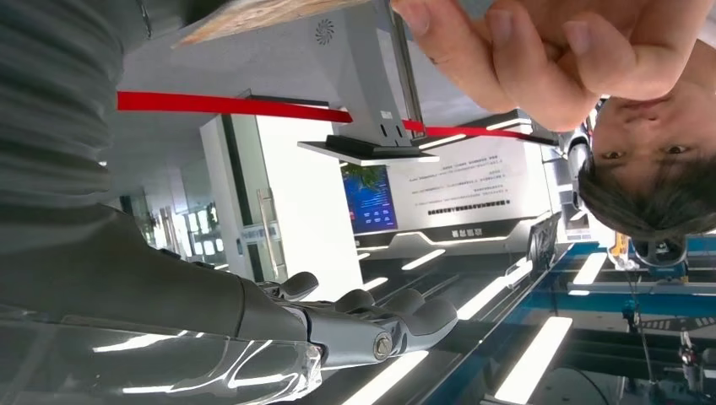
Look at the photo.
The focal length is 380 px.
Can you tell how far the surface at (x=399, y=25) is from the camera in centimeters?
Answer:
approximately 190 cm
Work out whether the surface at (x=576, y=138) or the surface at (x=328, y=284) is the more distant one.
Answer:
the surface at (x=328, y=284)
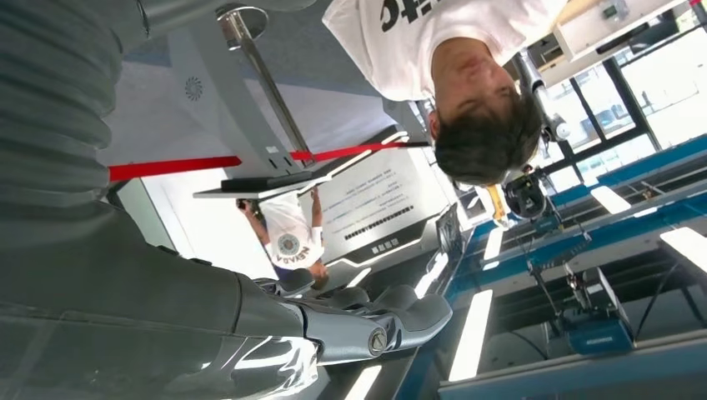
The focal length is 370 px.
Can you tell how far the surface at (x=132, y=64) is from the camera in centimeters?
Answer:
approximately 197 cm
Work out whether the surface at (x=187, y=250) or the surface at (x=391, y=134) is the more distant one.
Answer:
the surface at (x=391, y=134)
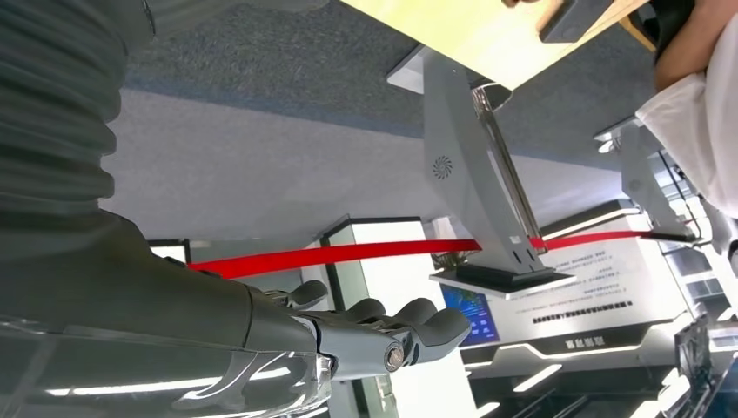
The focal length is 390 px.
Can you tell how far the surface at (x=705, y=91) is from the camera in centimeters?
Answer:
approximately 73 cm
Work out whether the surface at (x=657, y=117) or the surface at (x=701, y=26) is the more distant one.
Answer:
the surface at (x=657, y=117)
